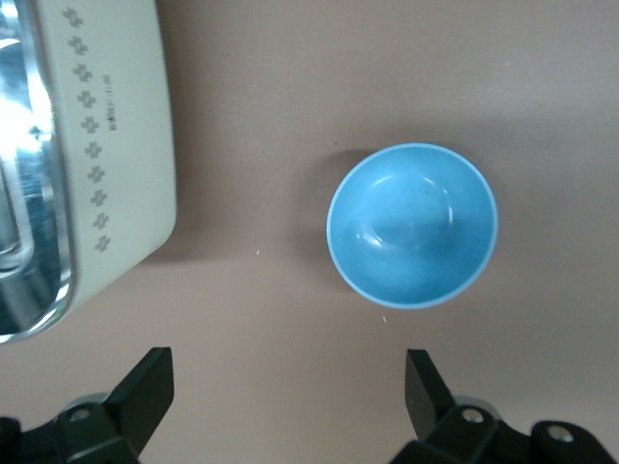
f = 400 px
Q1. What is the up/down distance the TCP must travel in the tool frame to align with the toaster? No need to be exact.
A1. up 7 cm

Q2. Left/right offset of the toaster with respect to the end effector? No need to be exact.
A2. left 11 cm

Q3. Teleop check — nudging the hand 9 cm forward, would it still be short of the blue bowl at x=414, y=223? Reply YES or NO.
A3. YES

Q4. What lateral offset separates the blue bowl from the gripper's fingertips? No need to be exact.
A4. right 10 cm

